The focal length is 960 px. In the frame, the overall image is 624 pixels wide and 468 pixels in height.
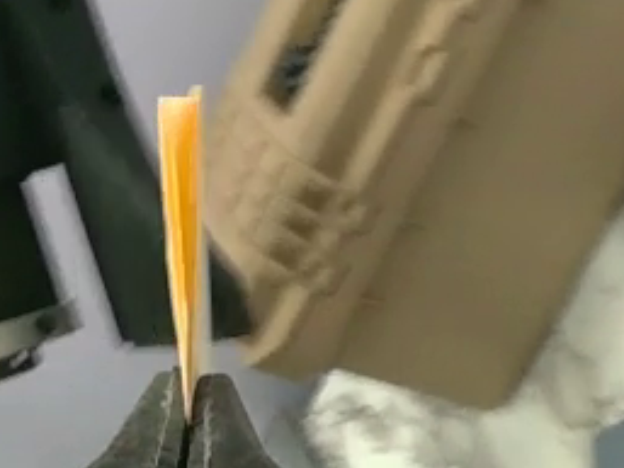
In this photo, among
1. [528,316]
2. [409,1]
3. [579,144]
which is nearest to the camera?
[409,1]

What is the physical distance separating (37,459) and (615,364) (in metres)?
0.561

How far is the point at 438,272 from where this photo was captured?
578 mm

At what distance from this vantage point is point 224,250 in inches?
22.73

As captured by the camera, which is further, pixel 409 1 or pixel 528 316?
pixel 528 316

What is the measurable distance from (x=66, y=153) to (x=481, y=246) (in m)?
0.381

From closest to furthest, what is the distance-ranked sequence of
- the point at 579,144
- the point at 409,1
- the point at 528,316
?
the point at 409,1
the point at 579,144
the point at 528,316

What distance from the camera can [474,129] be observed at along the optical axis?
0.549 m

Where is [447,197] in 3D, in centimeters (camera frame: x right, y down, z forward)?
(7.7, -2.1, 55.9)

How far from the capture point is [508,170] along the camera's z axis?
570 mm

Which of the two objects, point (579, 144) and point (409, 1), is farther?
point (579, 144)

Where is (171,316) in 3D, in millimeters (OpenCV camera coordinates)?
(-32, 19, 213)

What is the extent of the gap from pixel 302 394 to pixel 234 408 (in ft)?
2.709

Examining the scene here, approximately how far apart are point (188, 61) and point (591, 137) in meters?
0.370

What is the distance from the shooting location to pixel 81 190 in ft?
0.776

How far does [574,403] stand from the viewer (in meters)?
0.592

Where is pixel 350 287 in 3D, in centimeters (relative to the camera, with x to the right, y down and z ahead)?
(2.1, 3.1, 54.3)

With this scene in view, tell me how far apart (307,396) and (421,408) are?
0.226 m

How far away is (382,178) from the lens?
525mm

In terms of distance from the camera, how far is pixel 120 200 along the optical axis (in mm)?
218

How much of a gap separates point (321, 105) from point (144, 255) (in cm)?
32.8

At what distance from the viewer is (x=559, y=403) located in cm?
60.3
